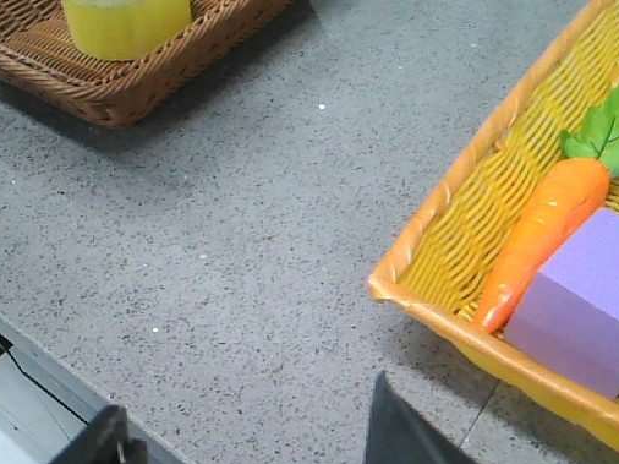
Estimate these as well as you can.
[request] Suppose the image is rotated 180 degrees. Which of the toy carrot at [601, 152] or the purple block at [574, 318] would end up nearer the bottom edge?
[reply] The toy carrot.
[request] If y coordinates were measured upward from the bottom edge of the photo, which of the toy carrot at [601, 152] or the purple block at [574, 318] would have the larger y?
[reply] The toy carrot.
